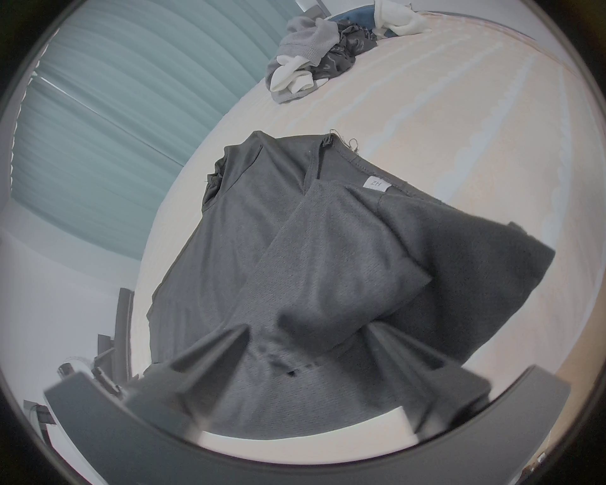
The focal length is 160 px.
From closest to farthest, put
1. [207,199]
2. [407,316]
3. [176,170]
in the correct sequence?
[407,316] < [207,199] < [176,170]

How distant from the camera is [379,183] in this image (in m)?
0.11

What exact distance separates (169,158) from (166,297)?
148.4cm

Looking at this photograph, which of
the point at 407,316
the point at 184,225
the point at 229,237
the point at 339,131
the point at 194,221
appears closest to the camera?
the point at 407,316

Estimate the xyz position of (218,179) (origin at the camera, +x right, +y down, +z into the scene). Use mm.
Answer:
(-157, -119, 276)

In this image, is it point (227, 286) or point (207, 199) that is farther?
point (207, 199)

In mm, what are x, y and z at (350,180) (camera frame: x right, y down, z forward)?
(40, -52, 130)

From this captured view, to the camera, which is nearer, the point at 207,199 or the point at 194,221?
the point at 207,199

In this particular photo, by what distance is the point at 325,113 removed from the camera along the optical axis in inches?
7.43

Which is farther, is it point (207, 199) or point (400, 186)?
point (207, 199)

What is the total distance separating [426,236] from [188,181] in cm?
78.2

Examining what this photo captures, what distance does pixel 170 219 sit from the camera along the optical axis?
53.7 cm

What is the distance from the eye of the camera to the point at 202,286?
0.652 ft

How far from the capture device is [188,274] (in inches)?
9.36

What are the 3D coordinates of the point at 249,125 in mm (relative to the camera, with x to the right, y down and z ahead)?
(-136, -300, 354)

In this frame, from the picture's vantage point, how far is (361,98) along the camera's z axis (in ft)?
0.53

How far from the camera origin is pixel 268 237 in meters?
0.15

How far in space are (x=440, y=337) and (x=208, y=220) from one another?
0.31 m

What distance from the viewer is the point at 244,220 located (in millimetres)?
190

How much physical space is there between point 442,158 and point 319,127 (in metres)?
0.15

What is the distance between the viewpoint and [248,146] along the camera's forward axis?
9.90 inches

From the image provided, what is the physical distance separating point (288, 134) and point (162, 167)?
1.63 m

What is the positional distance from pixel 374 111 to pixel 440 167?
10.6 cm
